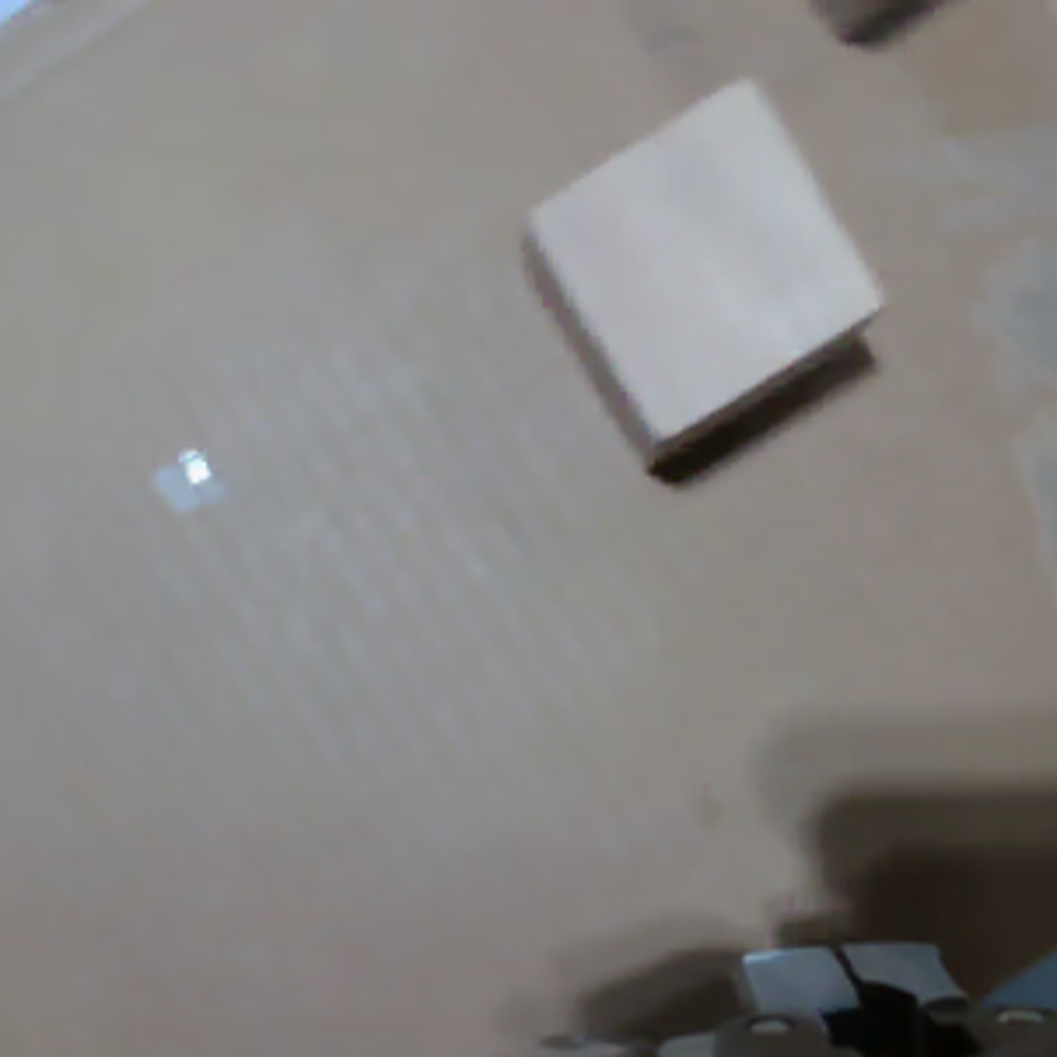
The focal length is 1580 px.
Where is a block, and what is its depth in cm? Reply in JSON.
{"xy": [701, 267], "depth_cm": 28.9}
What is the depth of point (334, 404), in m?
0.340
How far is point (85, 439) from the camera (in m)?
0.340
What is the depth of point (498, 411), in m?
0.340
